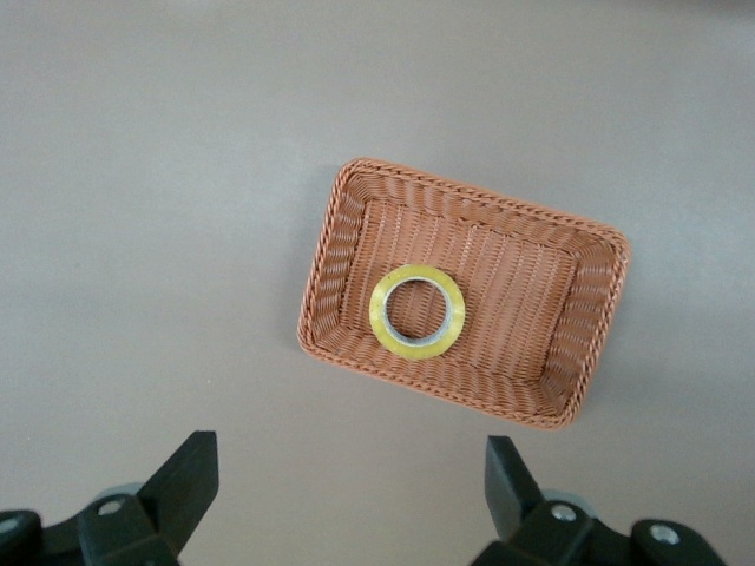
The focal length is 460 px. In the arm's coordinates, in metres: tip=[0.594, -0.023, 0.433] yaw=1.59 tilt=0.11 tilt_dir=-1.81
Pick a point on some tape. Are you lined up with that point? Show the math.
Tape: at (415, 311)
Going straight down, the gripper lands at: (408, 314)
Error right in the image ≈ 0.009 m
Error up in the image ≈ 0.004 m
Image right, in the arm's axes = (cos(yaw), sin(yaw)) = (cos(1.59), sin(1.59)) = (-0.019, 1.000)
Image up, in the arm's axes = (-sin(yaw), cos(yaw)) = (-1.000, -0.019)
Move = error right × image right + error up × image up = 0.009 × (-0.019, 1.000) + 0.004 × (-1.000, -0.019) = (-0.004, 0.009) m
New position = tip + move = (0.594, -0.023) + (-0.004, 0.009) = (0.590, -0.014) m
Distance to move = √((-0.004)² + 0.009²) = 0.010 m
Lined up (within 0.02 m)? 0.010 < 0.02, so yes
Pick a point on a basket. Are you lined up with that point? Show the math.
Basket: at (596, 324)
Going straight down, the gripper lands at: (408, 314)
Error right in the image ≈ 0.213 m
Error up in the image ≈ -0.003 m
Image right, in the arm's axes = (cos(yaw), sin(yaw)) = (cos(1.59), sin(1.59)) = (-0.019, 1.000)
Image up, in the arm's axes = (-sin(yaw), cos(yaw)) = (-1.000, -0.019)
Move = error right × image right + error up × image up = 0.213 × (-0.019, 1.000) + (-0.003) × (-1.000, -0.019) = (-0.001, 0.213) m
New position = tip + move = (0.594, -0.023) + (-0.001, 0.213) = (0.593, 0.190) m
Distance to move = √((-0.001)² + 0.213²) = 0.213 m
Lined up (within 0.02 m)? 0.213 ≥ 0.02, so no
